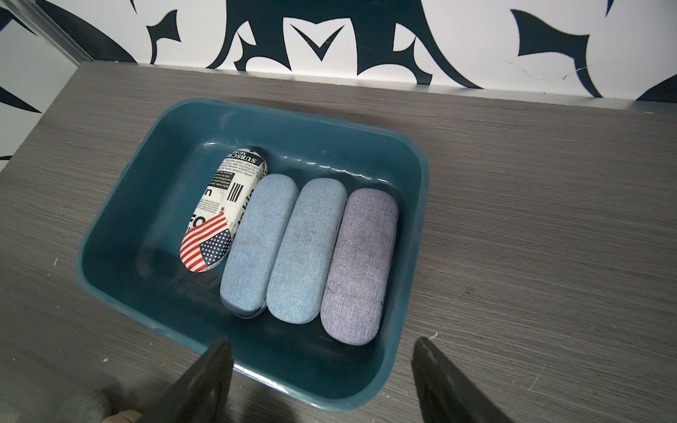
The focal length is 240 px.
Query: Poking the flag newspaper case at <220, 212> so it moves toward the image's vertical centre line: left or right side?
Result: left
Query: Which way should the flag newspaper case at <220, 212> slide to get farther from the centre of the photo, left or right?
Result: left
